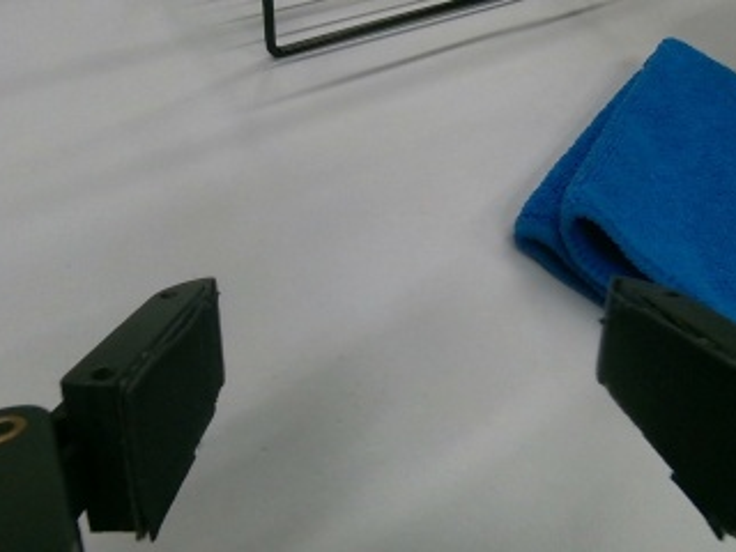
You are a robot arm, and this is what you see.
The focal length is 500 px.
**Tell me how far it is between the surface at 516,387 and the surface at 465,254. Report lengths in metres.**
0.049 m

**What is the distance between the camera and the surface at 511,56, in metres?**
0.241 m

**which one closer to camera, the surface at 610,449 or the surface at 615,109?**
The surface at 610,449

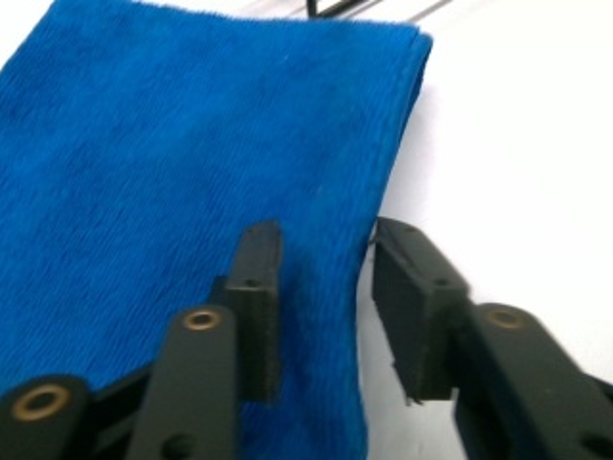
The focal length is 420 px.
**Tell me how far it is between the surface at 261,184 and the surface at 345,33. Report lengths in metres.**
0.060 m

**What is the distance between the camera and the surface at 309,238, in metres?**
0.100 m

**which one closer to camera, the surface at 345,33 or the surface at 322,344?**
The surface at 322,344

